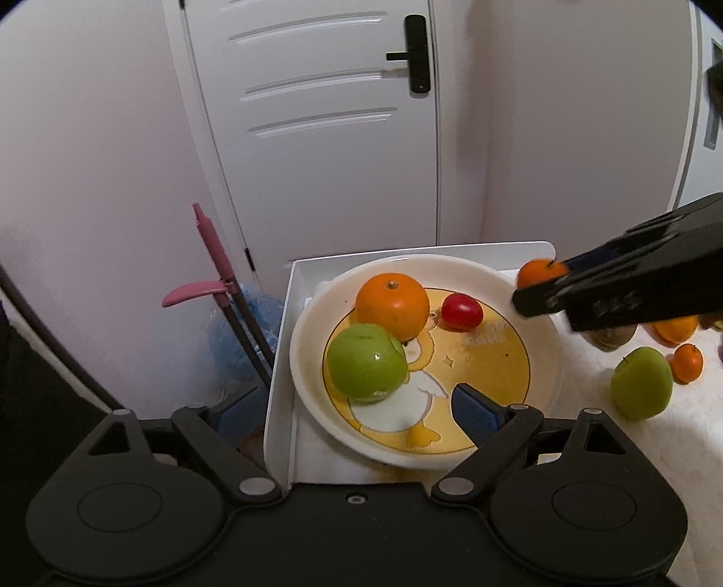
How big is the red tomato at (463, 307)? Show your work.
Physical size: about 2.9 cm
Edge pixels: (456, 329), (468, 296)
Size in the image = sqrt((468 - 456)^2 + (329 - 296)^2) = 35 px
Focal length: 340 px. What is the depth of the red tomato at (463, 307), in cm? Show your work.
Distance from the camera = focal length * physical size / size in the image = 340 * 2.9 / 35 = 28.2 cm
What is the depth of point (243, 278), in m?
1.38
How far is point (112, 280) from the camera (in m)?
0.59
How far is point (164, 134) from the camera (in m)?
0.78
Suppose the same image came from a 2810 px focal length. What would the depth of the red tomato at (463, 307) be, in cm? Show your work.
Distance from the camera = focal length * physical size / size in the image = 2810 * 2.9 / 35 = 232.8 cm
